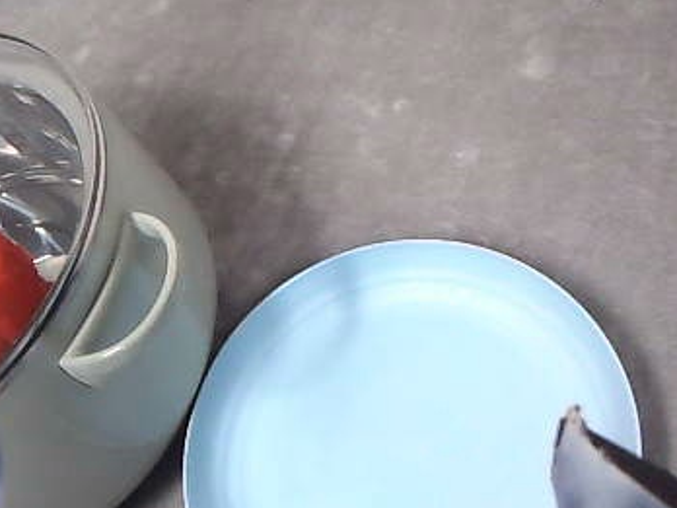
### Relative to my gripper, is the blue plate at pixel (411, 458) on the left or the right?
Right

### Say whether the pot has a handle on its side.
Yes, the pot has a looped handle on its side.

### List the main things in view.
In view are a pale pot with something red inside, a light blue plate, and part of a gripper at the lower right.

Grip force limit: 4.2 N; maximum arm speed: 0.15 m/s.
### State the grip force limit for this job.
The grip force limit is 4.2 N.

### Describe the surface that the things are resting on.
They are resting on a mottled grey surface.

